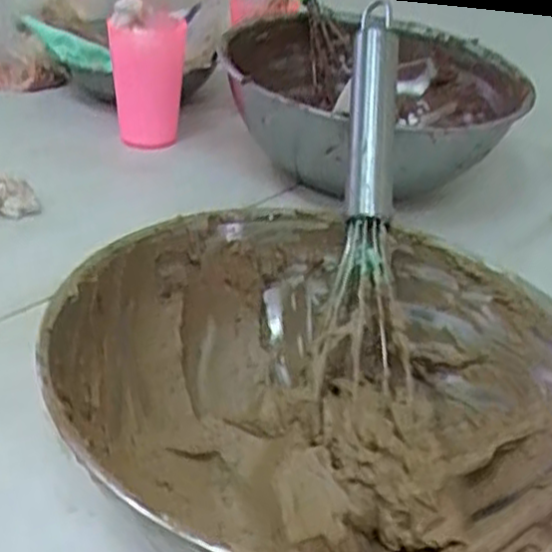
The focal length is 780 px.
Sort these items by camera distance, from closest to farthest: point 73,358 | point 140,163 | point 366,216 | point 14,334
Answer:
point 73,358 → point 366,216 → point 14,334 → point 140,163

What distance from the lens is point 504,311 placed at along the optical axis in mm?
403

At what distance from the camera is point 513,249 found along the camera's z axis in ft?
2.031

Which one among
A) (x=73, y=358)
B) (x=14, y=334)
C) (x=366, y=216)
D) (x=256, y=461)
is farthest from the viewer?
(x=14, y=334)

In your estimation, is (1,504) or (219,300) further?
(219,300)

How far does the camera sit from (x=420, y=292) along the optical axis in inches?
16.77

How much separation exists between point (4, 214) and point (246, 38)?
0.839ft

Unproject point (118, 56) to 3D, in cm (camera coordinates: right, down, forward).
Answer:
(-13.6, -18.8, 66.9)

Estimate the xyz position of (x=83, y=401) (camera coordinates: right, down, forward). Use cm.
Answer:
(-8.3, 5.4, 33.3)

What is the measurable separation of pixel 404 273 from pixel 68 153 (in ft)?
1.571

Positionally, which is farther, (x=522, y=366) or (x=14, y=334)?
(x=14, y=334)

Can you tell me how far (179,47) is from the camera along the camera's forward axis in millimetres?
695

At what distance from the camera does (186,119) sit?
743 mm

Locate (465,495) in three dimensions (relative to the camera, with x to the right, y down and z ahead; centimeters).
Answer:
(8.8, 10.2, 36.3)

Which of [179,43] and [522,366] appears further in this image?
[179,43]

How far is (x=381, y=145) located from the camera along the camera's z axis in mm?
425

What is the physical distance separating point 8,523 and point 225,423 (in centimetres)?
10.9

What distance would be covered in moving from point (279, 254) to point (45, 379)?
0.182 metres

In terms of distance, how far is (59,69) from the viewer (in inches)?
31.27

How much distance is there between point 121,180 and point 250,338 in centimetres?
26.4

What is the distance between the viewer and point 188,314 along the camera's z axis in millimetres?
418

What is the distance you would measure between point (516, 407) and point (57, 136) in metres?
0.555

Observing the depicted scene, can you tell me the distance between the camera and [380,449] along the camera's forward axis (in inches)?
14.19
